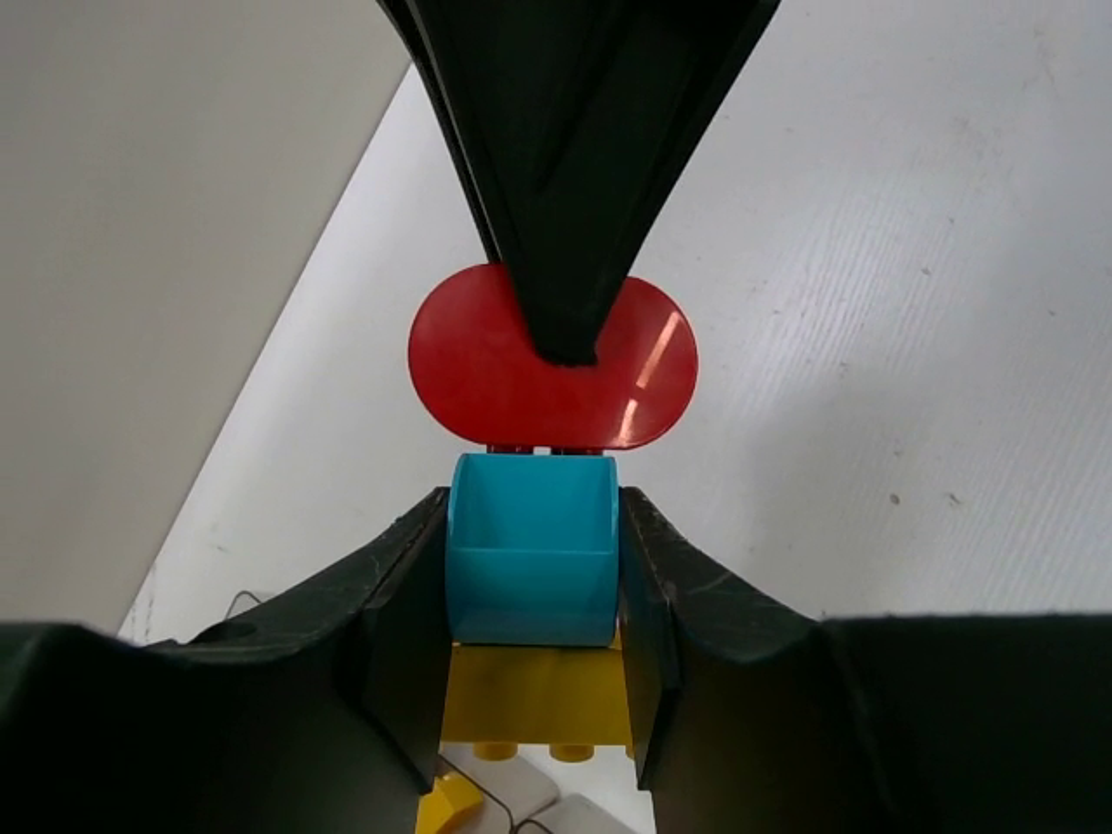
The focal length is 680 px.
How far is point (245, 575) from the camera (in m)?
0.519
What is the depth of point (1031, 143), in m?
0.368
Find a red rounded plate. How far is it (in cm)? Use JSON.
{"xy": [492, 391], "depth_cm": 14.3}
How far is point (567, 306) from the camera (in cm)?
13.4
